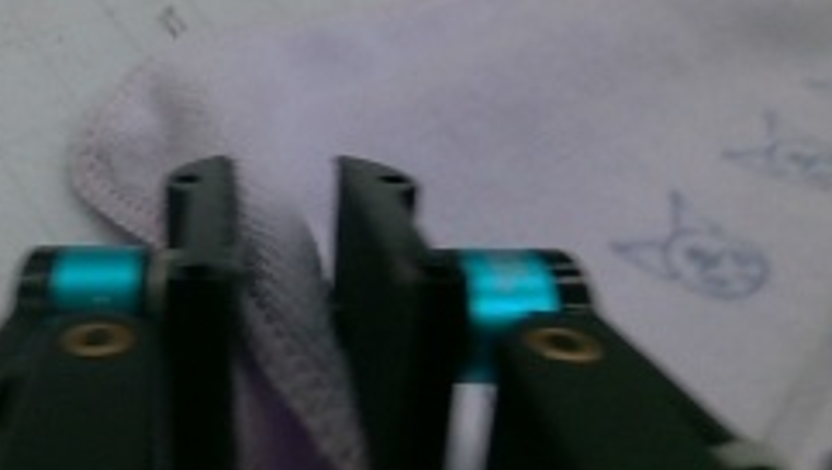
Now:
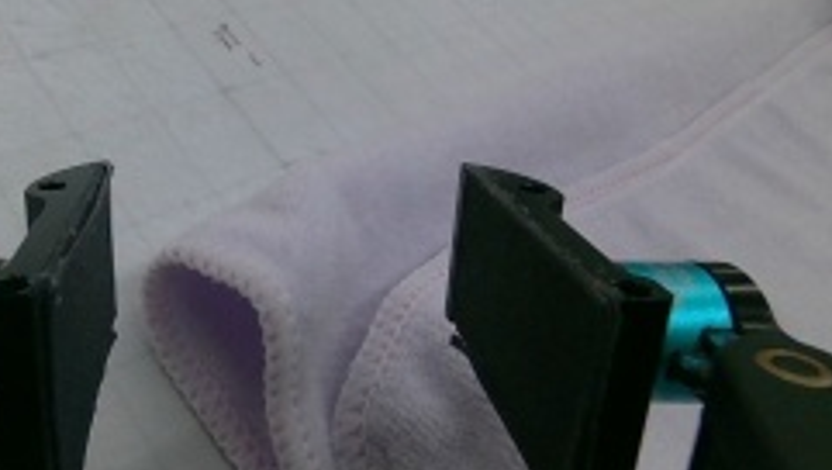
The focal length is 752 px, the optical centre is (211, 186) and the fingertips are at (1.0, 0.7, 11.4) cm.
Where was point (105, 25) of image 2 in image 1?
[33, 19]
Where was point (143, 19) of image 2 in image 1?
[76, 8]
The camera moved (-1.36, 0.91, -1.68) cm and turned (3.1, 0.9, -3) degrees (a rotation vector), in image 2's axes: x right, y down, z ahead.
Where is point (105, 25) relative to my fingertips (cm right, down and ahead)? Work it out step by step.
Same point in image 1: (33, 19)
Lens distortion: small
With the camera's turn undone = (33, 19) rotated by (-3.1, -0.9, 3) degrees = (30, 51)
Parallax in x = 30 - 105 = -75 px
Pixels from centre = 30 - 211 = -181 px
Depth = (focal length × move right - pixels from centre × move ahead) / parallax = (752 × (-1.36) - (-181) × (-1.68)) / (-75) = (-1022.72 - 304.08) / (-75) = -1326.8 / (-75) = 17.7 cm
Right of the camera = (x - centre x) × depth / focal length = (105 - 211) × 17.7 / 752 = -2.5 cm
Down from the camera = (y - centre y) × depth / focal length = (25 - 186) × 17.7 / 752 = -3.8 cm
Offset = (right, down, depth) - fingertips = (-2.5, -3.8, 17.7) - (1.0, 0.7, 11.4) = (-3.5, -4.5, 6.3) cm
Would closing now pinch that exact spot? no
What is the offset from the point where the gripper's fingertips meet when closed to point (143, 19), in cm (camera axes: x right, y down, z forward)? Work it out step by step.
Same point in image 1: (76, 8)
Lens distortion: small
With the camera's turn undone = (76, 8) rotated by (-3.1, -0.9, 3) degrees = (74, 43)
Parallax in x = 74 - 143 = -69 px
Pixels from centre = 74 - 211 = -137 px
Depth = (focal length × move right - pixels from centre × move ahead) / parallax = (752 × (-1.36) - (-137) × (-1.68)) / (-69) = (-1022.72 - 230.16) / (-69) = -1252.88 / (-69) = 18.2 cm
Right of the camera = (x - centre x) × depth / focal length = (143 - 211) × 18.2 / 752 = -1.6 cm
Down from the camera = (y - centre y) × depth / focal length = (19 - 186) × 18.2 / 752 = -4.0 cm
Offset = (right, down, depth) - fingertips = (-1.6, -4.0, 18.2) - (1.0, 0.7, 11.4) = (-2.6, -4.7, 6.8) cm
Would closing now pinch that exact spot? no
